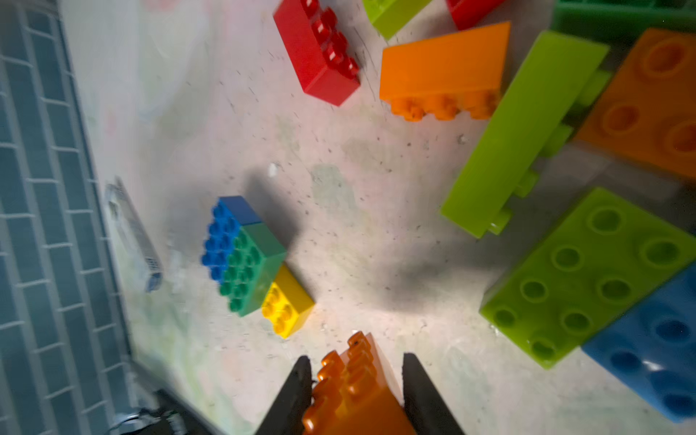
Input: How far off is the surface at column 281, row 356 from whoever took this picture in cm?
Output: 23.9
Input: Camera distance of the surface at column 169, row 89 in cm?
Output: 30.0
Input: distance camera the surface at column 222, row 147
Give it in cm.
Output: 25.1
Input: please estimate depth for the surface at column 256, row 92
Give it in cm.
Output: 21.0
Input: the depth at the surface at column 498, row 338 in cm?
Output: 12.7
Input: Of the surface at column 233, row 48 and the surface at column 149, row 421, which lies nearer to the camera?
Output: surface at column 233, row 48
